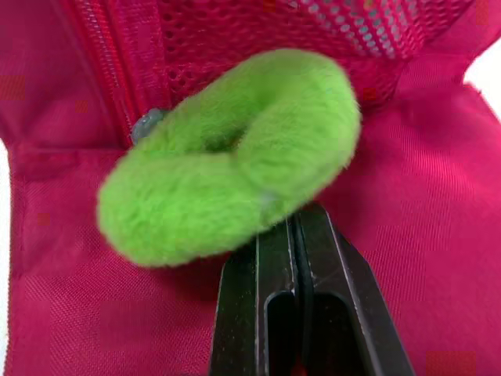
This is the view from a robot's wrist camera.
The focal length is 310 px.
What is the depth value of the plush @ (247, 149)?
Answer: 61 mm
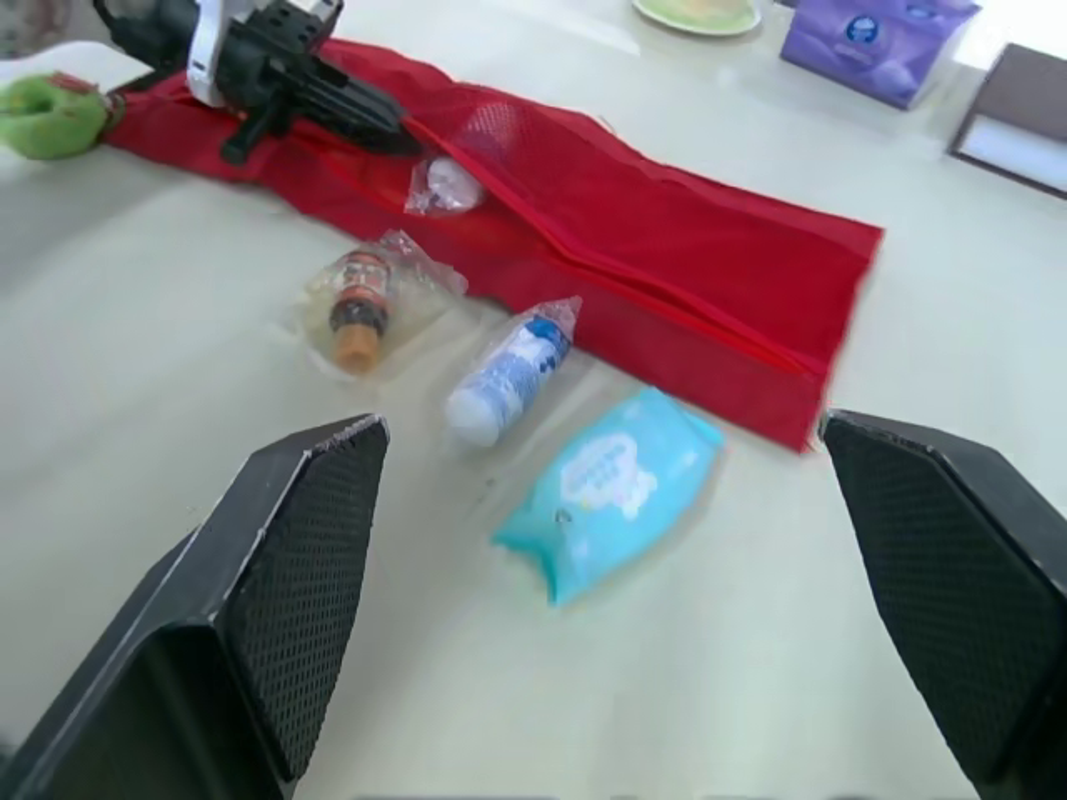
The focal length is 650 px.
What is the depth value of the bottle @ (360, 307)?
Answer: 297 mm
